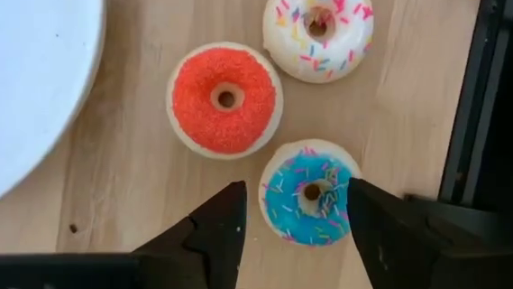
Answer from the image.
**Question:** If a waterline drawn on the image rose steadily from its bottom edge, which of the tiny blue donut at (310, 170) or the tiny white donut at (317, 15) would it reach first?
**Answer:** The tiny blue donut.

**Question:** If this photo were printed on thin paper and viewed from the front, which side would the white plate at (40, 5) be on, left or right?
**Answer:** Left.

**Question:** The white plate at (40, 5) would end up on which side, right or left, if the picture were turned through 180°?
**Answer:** Right.

